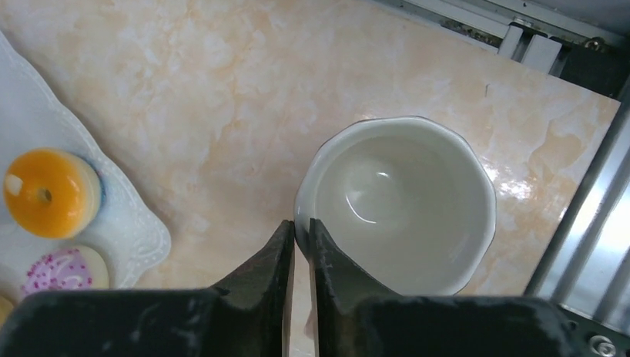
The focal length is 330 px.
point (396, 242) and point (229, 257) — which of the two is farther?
point (229, 257)

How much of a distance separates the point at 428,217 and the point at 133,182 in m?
0.233

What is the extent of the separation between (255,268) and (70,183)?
223mm

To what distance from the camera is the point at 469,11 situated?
0.259 metres

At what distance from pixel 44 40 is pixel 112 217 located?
16.3 centimetres

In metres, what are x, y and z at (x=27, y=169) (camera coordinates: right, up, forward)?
(-0.212, 0.007, 0.240)

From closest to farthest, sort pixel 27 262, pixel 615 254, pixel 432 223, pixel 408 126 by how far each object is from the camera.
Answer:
1. pixel 408 126
2. pixel 432 223
3. pixel 615 254
4. pixel 27 262

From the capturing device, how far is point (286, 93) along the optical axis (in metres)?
0.257

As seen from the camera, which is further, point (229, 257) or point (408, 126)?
point (229, 257)

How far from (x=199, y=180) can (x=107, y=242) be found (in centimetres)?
9.6

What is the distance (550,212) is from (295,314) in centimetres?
20.2

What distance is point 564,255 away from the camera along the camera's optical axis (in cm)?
23.6

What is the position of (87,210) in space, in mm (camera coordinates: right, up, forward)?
(-173, -24, 248)

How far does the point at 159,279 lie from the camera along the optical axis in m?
0.273

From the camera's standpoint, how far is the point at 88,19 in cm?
27.5

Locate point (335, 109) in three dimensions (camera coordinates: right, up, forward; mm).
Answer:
(15, 52, 253)

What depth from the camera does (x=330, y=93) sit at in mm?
253

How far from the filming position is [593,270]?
0.767 ft

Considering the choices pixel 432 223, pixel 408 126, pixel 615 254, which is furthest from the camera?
pixel 615 254

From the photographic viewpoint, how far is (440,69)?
0.243 metres

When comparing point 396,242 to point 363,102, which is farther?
point 363,102

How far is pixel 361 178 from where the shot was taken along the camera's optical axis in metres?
0.182

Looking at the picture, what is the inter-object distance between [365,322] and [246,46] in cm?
26.2
